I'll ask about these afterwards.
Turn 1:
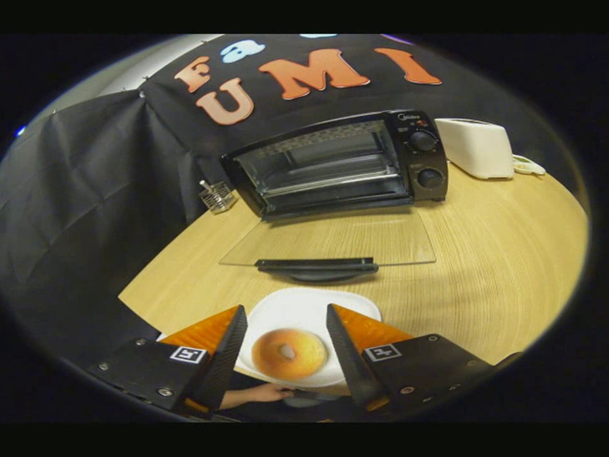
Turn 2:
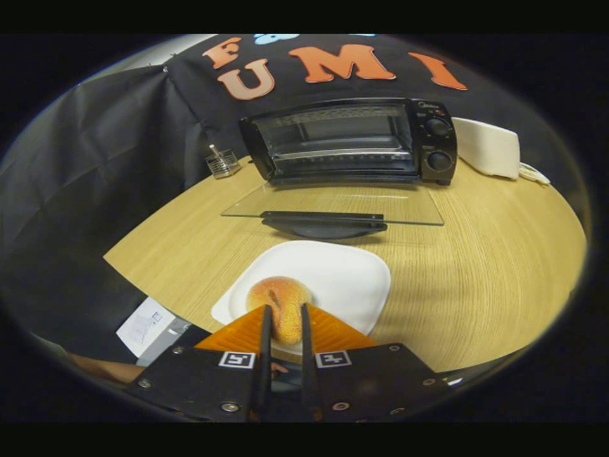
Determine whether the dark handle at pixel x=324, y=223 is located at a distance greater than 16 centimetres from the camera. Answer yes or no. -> yes
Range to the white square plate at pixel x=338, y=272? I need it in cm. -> 21.9
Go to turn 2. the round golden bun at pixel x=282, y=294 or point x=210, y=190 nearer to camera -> round golden bun at pixel x=282, y=294
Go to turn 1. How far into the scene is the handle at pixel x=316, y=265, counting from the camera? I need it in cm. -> 23.7
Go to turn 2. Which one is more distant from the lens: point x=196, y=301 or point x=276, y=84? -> point x=276, y=84
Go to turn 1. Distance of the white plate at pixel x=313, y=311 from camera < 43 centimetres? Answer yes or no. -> yes
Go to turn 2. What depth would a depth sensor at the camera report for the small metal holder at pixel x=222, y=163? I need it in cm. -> 69.0
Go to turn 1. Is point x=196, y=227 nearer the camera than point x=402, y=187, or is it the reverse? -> point x=402, y=187
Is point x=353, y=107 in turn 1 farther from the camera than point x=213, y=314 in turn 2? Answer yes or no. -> yes
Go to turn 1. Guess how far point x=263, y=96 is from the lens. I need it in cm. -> 71.5
